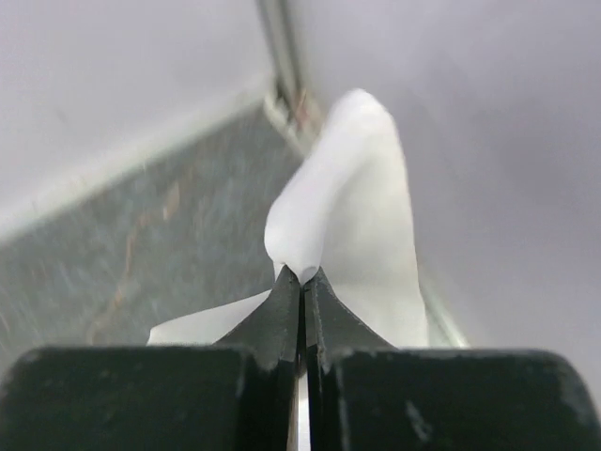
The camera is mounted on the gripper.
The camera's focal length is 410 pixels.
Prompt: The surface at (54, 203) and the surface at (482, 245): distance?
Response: 0.424 m.

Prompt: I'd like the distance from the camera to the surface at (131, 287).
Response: 0.403 m.

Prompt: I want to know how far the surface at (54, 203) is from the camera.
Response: 0.439 m.

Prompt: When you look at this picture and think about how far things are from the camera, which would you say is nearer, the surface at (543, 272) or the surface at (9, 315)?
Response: The surface at (543, 272).

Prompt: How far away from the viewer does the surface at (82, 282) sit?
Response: 0.410 m.

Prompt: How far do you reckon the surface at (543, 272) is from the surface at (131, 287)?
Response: 0.354 m.

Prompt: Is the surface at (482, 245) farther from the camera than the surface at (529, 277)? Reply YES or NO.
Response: YES.

